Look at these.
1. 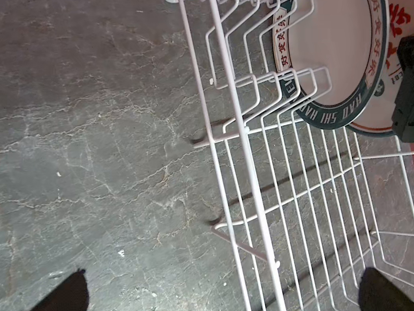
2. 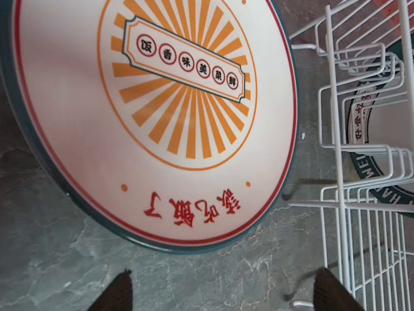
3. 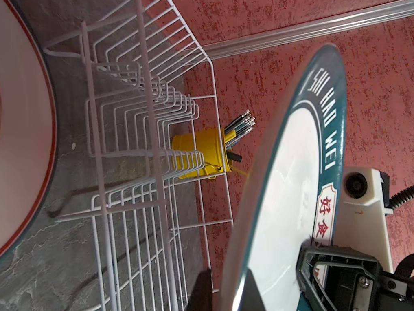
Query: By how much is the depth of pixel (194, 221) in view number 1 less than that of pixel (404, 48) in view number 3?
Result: 41.2 cm.
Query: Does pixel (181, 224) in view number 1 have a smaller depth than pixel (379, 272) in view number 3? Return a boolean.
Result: False
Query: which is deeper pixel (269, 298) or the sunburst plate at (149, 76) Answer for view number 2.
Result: Pixel (269, 298).
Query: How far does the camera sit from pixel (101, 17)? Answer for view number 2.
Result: ~14.2 cm.
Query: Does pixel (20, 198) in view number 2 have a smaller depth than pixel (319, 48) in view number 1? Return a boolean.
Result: True
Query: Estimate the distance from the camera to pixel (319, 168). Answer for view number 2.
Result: ~29.9 cm.
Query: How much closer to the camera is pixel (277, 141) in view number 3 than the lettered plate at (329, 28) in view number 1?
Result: 17.4 cm.
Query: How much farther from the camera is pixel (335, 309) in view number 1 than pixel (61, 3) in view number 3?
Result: 7.0 cm.
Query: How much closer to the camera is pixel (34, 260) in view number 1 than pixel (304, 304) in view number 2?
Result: 4.3 cm.
